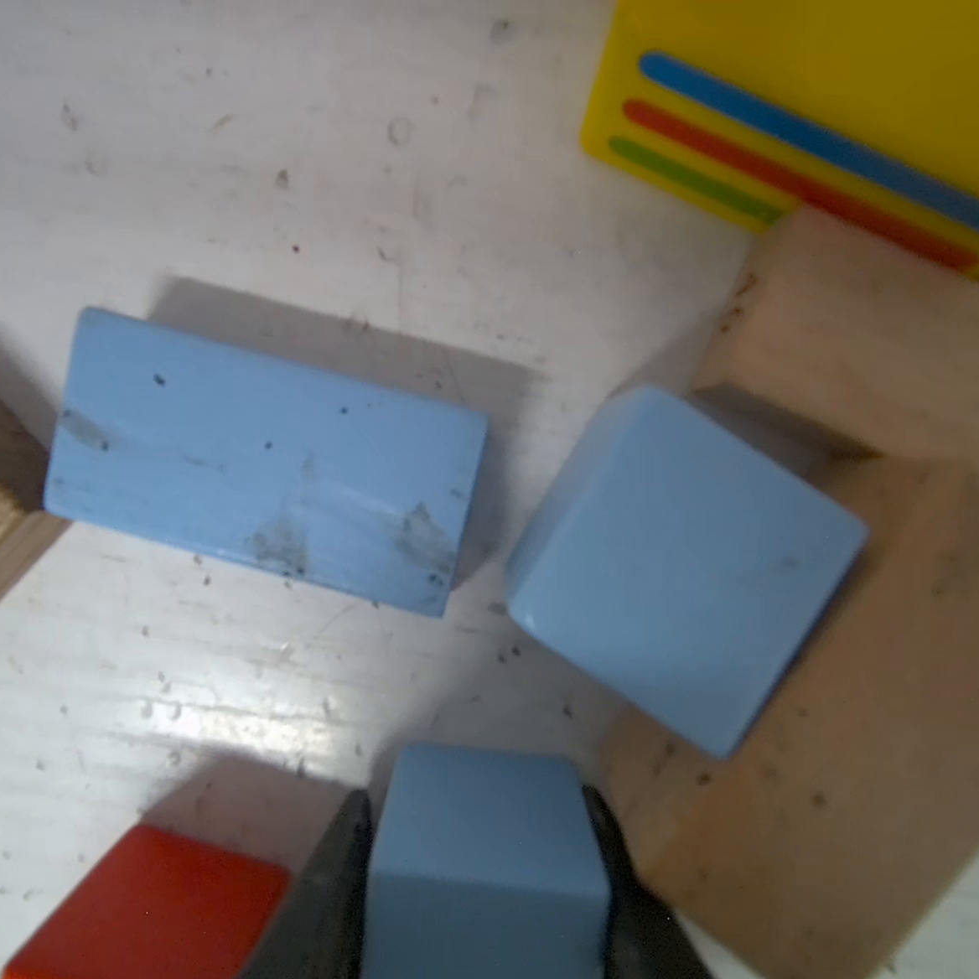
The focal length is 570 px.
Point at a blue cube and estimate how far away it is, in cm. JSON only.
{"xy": [686, 565], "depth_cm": 6.4}
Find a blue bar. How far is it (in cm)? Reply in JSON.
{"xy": [262, 462], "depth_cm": 8.0}
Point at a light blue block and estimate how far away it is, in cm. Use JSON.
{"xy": [489, 904], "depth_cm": 6.7}
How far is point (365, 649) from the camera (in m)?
0.097
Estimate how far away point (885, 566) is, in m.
0.063
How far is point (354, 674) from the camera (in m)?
0.097
